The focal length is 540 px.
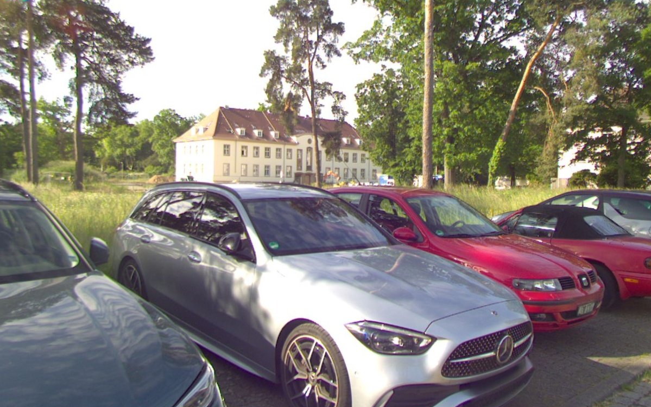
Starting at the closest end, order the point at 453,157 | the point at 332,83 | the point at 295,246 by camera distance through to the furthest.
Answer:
the point at 295,246, the point at 453,157, the point at 332,83

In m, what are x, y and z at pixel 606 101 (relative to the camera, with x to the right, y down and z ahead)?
(28.36, -9.88, 54.20)

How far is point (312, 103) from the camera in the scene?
57632 millimetres

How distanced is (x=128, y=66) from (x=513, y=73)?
3558 centimetres

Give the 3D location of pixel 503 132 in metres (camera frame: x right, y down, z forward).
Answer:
(15.23, -5.88, 46.09)

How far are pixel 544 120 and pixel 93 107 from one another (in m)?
38.4

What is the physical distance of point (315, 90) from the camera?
5991 cm

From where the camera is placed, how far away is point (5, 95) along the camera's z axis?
148ft

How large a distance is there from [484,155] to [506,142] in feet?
22.6

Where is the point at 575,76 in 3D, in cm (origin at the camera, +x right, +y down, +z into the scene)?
(1985, -970, 4252)

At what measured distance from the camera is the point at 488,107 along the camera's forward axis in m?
46.8

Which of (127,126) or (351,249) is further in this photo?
(127,126)

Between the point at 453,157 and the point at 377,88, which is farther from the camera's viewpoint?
the point at 377,88

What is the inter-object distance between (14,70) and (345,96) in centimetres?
3149

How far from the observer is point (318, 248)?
164 inches

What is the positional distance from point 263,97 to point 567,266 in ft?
177

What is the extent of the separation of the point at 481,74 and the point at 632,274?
43.7 metres

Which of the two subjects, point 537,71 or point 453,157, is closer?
point 453,157

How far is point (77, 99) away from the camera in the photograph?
4333 cm

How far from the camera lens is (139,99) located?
47745mm

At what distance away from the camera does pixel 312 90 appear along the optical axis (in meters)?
57.7

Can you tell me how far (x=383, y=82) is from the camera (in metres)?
75.7

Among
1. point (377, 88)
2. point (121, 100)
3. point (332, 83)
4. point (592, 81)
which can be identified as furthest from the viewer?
point (377, 88)
